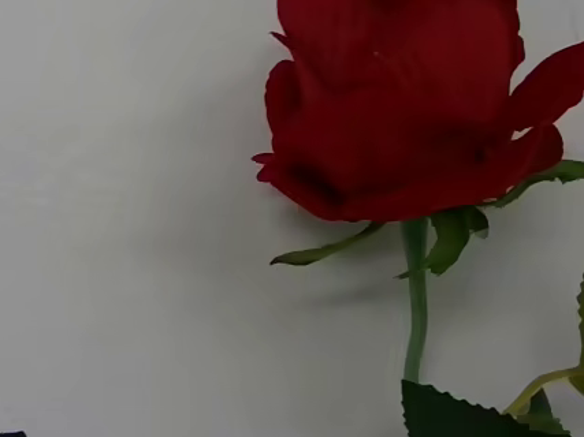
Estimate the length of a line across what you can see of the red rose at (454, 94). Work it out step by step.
True size ≈ 8.3 cm
Opposite edges: (270, 72), (568, 108)
Size in pixels = √((568 − 270)² + (108 − 72)²) = 300 px
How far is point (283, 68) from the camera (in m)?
0.17
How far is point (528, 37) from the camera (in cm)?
19.5
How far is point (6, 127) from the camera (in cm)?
18.3
